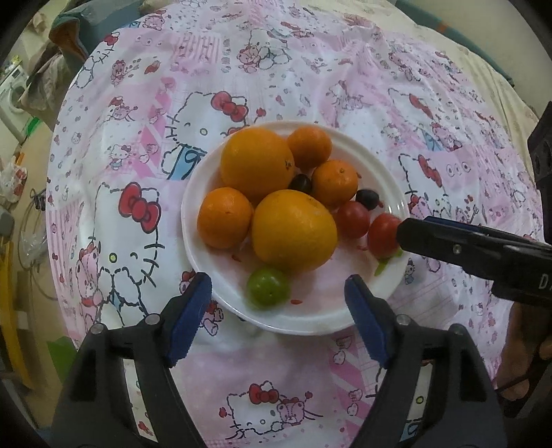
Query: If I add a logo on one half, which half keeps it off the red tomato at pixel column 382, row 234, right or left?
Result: left
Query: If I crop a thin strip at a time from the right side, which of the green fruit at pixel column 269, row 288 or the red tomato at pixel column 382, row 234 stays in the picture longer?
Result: the green fruit
